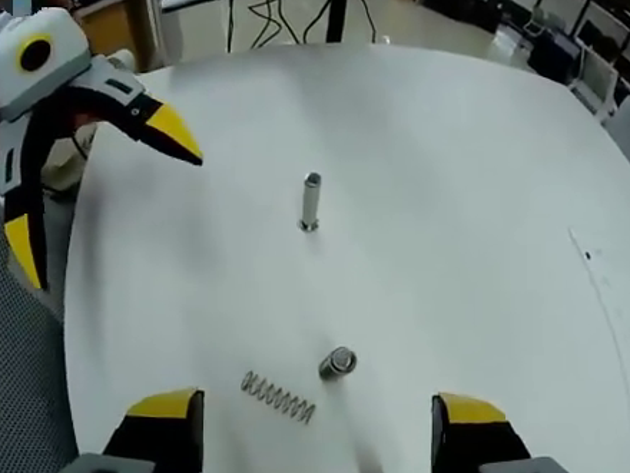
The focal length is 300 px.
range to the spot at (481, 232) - 277 mm.
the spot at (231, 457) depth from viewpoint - 160 mm.
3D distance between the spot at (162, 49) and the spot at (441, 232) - 2223 mm.
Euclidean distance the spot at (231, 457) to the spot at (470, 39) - 4529 mm.
